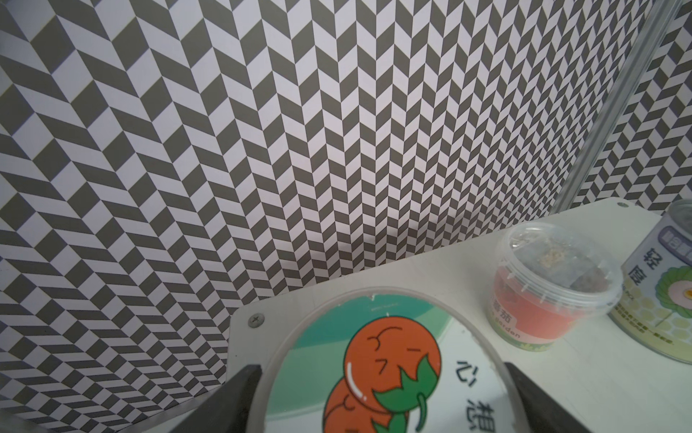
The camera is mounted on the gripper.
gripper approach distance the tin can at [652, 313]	67 millimeters
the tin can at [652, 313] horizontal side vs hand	right
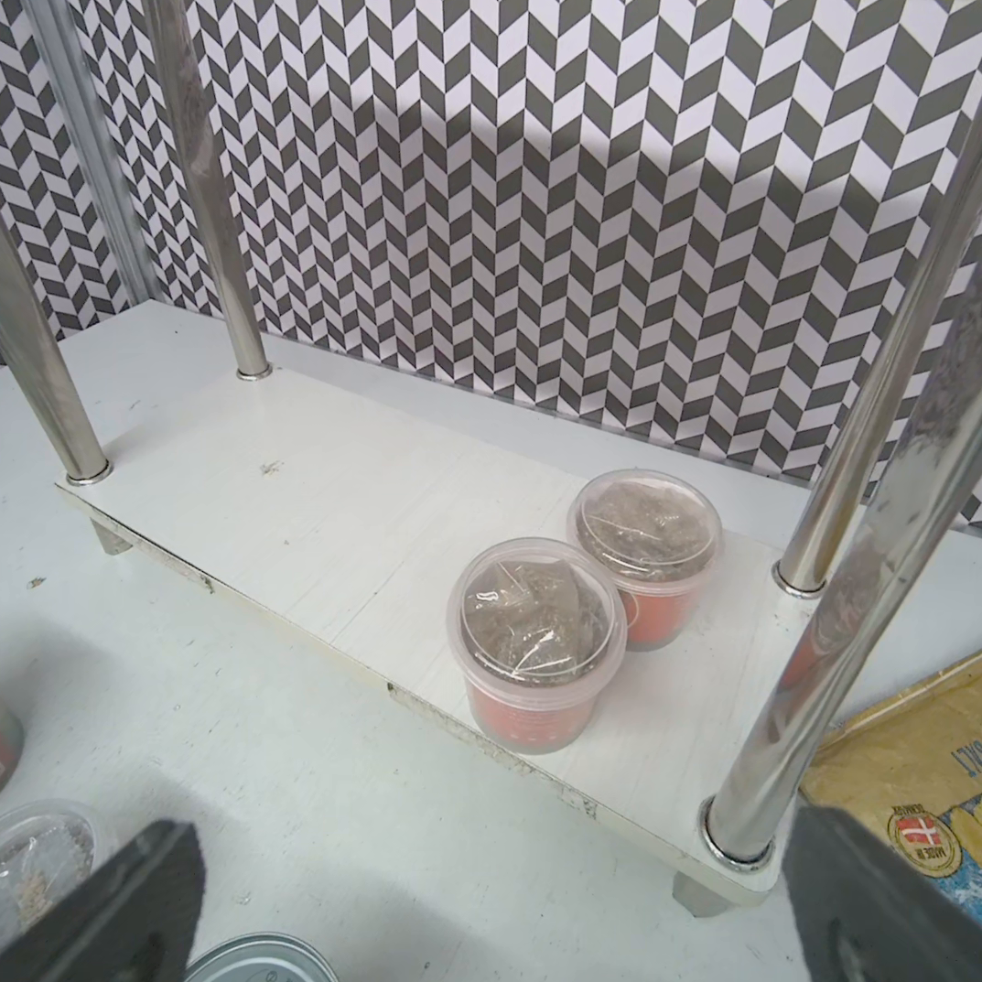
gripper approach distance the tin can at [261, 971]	56 millimeters
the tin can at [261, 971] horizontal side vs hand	left
